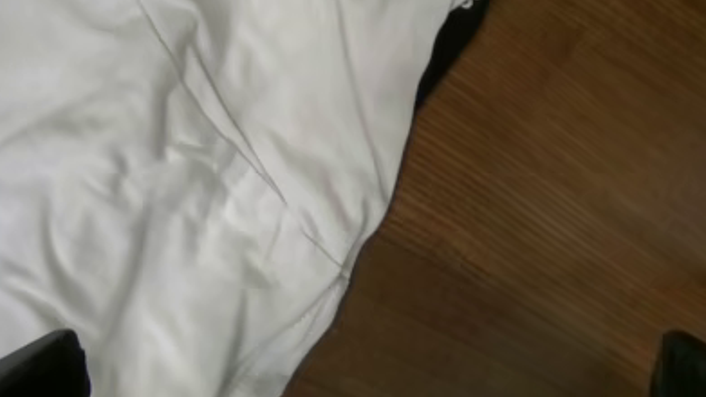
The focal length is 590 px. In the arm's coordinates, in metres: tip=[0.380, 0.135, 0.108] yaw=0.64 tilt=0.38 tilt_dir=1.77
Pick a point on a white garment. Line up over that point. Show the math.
White garment: at (123, 9)
Where the gripper would land: (318, 218)
Gap right in the picture ≈ -0.057 m
Gap up in the picture ≈ 0.065 m
Picture right, in the arm's axes = (cos(yaw), sin(yaw)) = (cos(0.64), sin(0.64)) = (0.802, 0.597)
Picture up, in the arm's axes = (-sin(yaw), cos(yaw)) = (-0.597, 0.802)
Move = gap right × picture right + gap up × picture up = -0.057 × (0.802, 0.597) + 0.065 × (-0.597, 0.802) = (-0.085, 0.018) m
Target = tip + move = (0.380, 0.135) + (-0.085, 0.018) = (0.295, 0.153) m
Distance to move = √((-0.085)² + 0.018²) = 0.087 m
Lined up already (within 0.02 m)? 0.087 ≥ 0.02, so no
